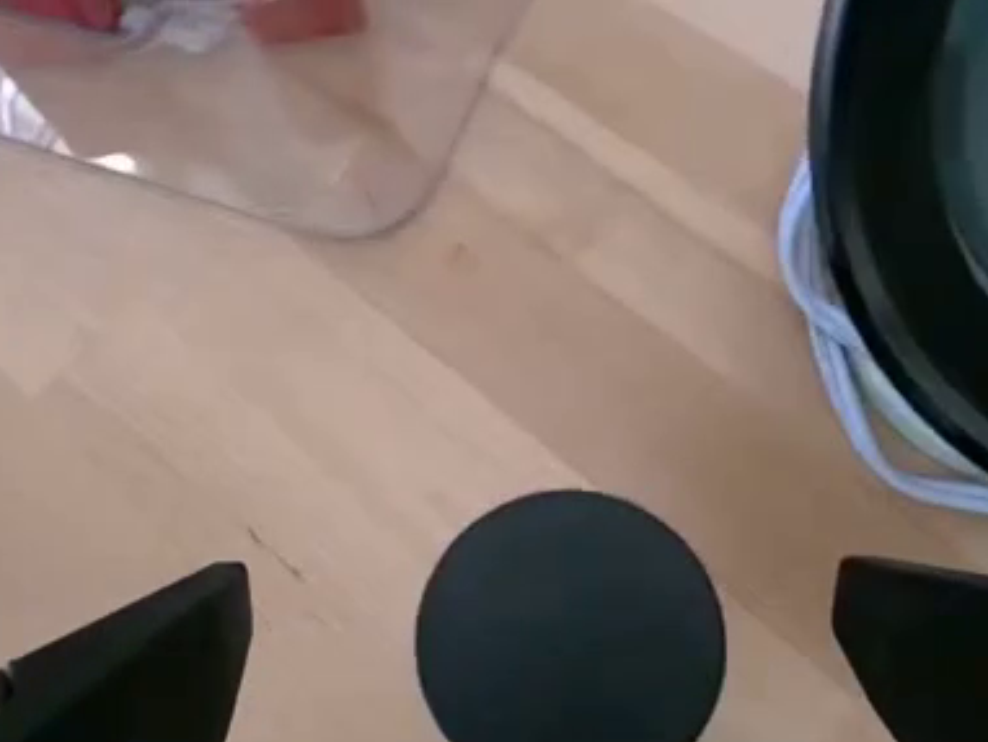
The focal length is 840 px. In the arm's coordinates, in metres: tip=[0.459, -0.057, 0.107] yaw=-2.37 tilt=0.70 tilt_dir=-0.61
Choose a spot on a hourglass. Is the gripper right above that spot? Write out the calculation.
Hourglass: pixel (570, 645)
Where the gripper would land: (566, 621)
Offset right in the image ≈ 0.001 m
Offset up in the image ≈ -0.004 m
Image right, in the arm's axes = (cos(yaw), sin(yaw)) = (cos(-2.37), sin(-2.37)) = (-0.717, -0.697)
Image up, in the arm's axes = (-sin(yaw), cos(yaw)) = (0.697, -0.717)
Move = offset right · image right + offset up · image up = 0.001 · (-0.717, -0.697) + (-0.004) · (0.697, -0.717) = (-0.004, 0.002) m
Target = tip + move = (0.459, -0.057) + (-0.004, 0.002) = (0.455, -0.055) m
Length of the move = √((-0.004)² + 0.002²) = 0.004 m
Lined up (within 0.02 m)? 0.004 < 0.02, so yes
